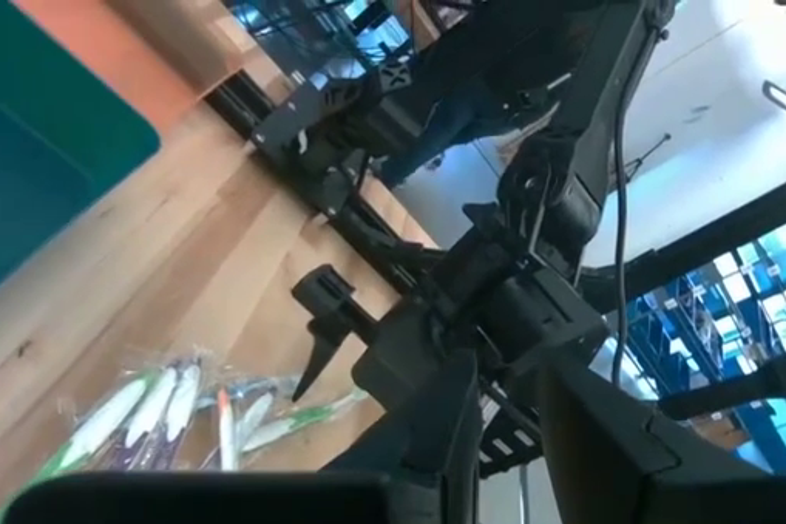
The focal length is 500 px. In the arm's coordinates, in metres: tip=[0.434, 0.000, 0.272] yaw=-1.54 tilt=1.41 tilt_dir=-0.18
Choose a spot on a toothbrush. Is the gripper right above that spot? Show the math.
Toothbrush: at (91, 433)
Going straight down, the gripper lands: below the picture
Offset right in the picture ≈ -0.017 m
Offset up in the picture ≈ 0.101 m
Picture right, in the arm's axes = (cos(yaw), sin(yaw)) = (cos(-1.54), sin(-1.54)) = (0.031, -1.000)
Picture up, in the arm's axes = (-sin(yaw), cos(yaw)) = (1.000, 0.031)
Move = offset right · picture right + offset up · picture up = -0.017 · (0.031, -1.000) + 0.101 · (1.000, 0.031) = (0.100, 0.020) m
Target = tip + move = (0.434, 0.000) + (0.100, 0.020) = (0.534, 0.020) m
Length of the move = √(0.100² + 0.020²) = 0.102 m
Lined up (within 0.02 m)? 0.102 ≥ 0.02, so no
